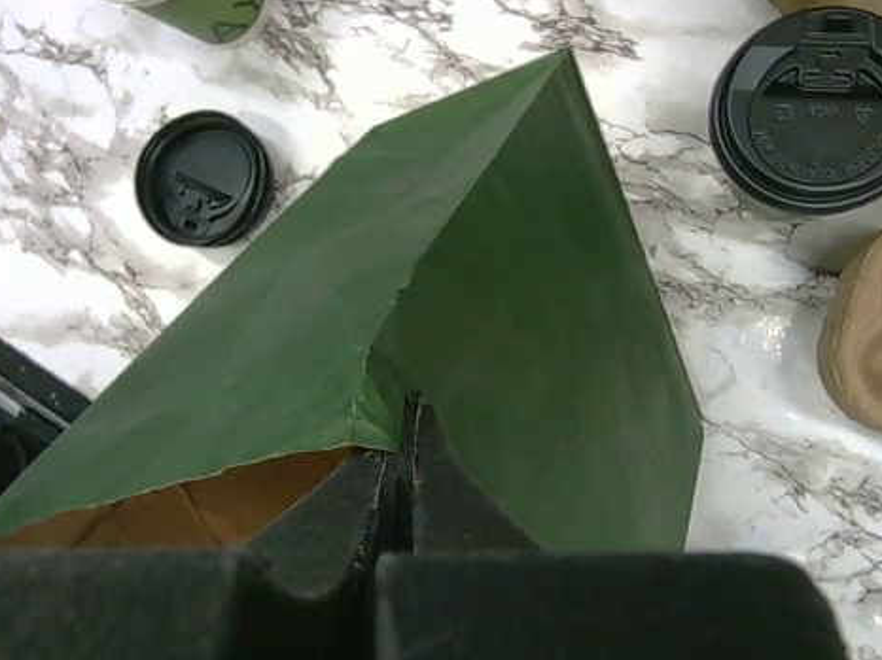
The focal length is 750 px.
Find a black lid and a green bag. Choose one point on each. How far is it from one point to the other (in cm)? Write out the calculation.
Black lid: pixel (826, 101), depth ≈ 31.3 cm
Green bag: pixel (460, 265), depth ≈ 18.0 cm
Difference in the image plane ≈ 17.8 cm
Depth difference = 31.3 - 18.0 = 13.3 cm
Total distance = √(difference in the image plane² + depth difference²) = √(17.8² + 13.3²) = 22.2 cm
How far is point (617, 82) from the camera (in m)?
0.454
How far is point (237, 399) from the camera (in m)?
0.150
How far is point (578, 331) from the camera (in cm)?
23.9
